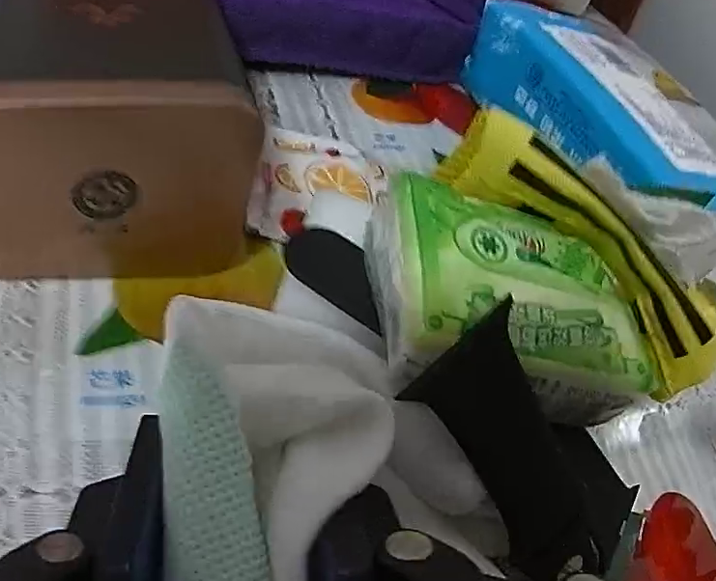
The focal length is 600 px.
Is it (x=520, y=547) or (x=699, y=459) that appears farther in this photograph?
(x=699, y=459)

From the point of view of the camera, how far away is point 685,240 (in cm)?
16.2

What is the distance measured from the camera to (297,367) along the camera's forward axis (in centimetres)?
11.0

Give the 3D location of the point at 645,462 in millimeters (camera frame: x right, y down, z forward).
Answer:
(107, 61, 191)

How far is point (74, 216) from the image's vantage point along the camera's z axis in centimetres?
14.5

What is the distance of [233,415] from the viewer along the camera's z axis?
9.4 centimetres

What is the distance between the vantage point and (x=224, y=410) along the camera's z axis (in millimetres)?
93

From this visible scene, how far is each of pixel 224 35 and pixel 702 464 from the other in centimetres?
23.3

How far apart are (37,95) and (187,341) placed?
72 mm

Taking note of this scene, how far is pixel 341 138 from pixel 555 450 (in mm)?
173

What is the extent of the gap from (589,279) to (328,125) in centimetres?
15.0

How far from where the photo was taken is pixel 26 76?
0.12m

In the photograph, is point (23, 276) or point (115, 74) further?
point (23, 276)

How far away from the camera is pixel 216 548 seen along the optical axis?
82 millimetres

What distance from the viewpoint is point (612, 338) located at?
14.1 cm

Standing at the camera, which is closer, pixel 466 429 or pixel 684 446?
pixel 466 429

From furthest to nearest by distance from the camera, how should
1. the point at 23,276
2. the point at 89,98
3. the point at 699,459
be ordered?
the point at 699,459, the point at 23,276, the point at 89,98

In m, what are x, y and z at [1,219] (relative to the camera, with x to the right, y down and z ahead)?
(-0.094, -0.019, 0.136)

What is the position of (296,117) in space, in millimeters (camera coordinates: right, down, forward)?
(-26, -77, 256)

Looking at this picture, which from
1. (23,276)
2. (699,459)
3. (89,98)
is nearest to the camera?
(89,98)

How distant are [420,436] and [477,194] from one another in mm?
67

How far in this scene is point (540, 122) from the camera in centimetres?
27.4
